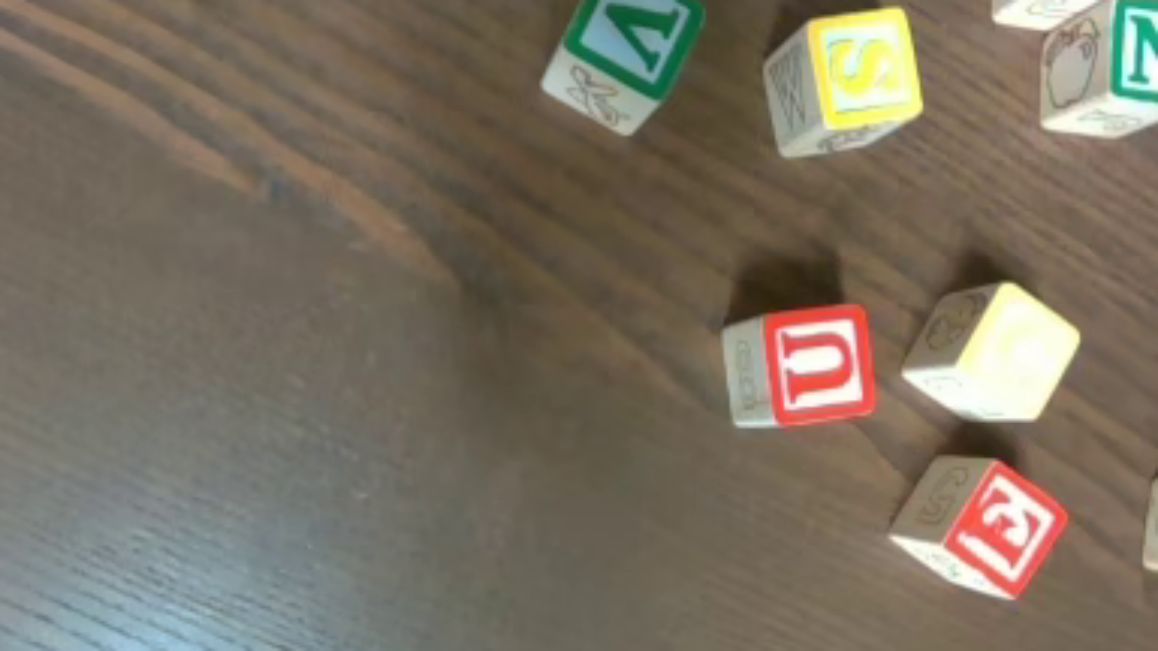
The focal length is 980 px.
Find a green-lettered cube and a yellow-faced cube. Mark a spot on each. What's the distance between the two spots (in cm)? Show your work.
Green-lettered cube: at (622, 52), depth ≈ 25.3 cm
Yellow-faced cube: at (999, 342), depth ≈ 27.2 cm
Offset across the image ≈ 12.9 cm
Depth offset = 27.2 − 25.3 = 1.9 cm
Distance = √(offset across the image² + depth offset²) = √(12.9² + 1.9²) = 13.0 cm
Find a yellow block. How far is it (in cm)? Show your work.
Pixel: (863, 40)
Edges: (857, 13), (874, 123)
Size in the image = √((874 − 857)² + (123 − 13)²) = 111 px
Actual size ≈ 3.0 cm
Depth = focal length × actual size ÷ size in the image = 980 × 3.0 ÷ 111 = 26.5 cm
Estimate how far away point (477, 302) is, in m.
0.280
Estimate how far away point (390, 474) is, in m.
0.277
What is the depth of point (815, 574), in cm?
29.8
